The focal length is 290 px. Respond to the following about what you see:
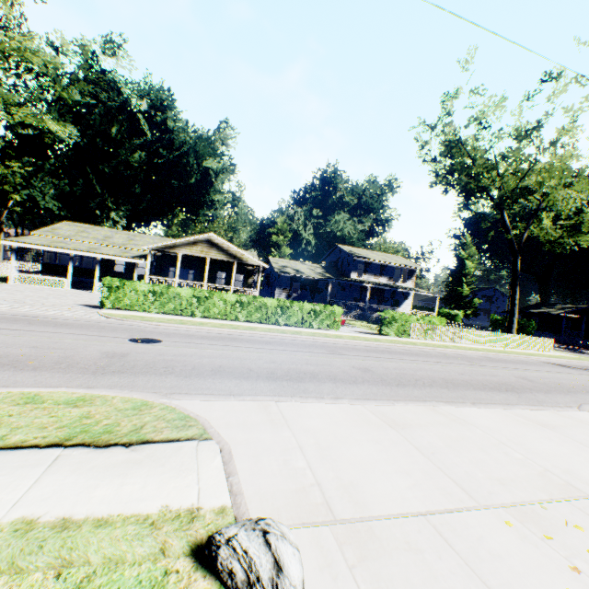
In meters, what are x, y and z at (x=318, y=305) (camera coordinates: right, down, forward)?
(1.65, 0.72, 19.97)

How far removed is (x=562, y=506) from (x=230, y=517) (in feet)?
15.2

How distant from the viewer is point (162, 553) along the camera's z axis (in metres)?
2.65

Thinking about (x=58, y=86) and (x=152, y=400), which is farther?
(x=58, y=86)

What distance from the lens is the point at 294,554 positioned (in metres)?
2.48

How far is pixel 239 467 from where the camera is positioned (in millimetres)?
4000

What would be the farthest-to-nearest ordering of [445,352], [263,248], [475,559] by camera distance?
[263,248], [445,352], [475,559]

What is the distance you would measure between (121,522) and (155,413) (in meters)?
2.36

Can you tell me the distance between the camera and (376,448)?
4973 millimetres

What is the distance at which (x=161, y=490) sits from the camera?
3316mm

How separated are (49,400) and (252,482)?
3905 mm

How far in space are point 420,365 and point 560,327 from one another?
5462cm

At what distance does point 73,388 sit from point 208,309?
12.4 m

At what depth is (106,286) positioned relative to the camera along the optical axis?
54.2 feet

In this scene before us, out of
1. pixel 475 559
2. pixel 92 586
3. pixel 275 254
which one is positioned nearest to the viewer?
pixel 92 586

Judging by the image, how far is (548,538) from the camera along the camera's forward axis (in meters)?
3.47

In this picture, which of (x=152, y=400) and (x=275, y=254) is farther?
(x=275, y=254)

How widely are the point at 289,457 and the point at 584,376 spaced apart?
63.8ft

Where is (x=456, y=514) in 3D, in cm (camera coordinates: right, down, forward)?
(203, 276, 369)

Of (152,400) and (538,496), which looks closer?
(538,496)

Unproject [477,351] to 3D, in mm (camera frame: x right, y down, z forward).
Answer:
(12338, 3823, 19891)

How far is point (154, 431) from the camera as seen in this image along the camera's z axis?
4.50 metres

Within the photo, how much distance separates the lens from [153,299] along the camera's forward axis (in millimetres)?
17156
